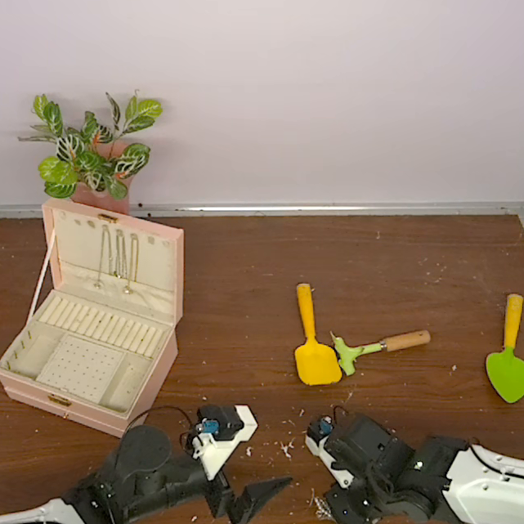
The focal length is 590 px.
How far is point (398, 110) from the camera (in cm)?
108.9
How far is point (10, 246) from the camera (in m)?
1.193
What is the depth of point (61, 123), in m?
0.958
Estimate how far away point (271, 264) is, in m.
1.164
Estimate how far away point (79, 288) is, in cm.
100.9
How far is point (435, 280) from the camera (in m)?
1.117
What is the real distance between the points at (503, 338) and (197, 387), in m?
0.536
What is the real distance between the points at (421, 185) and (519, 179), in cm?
20.6
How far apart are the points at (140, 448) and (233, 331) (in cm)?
43.5
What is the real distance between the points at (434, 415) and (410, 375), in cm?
7.5
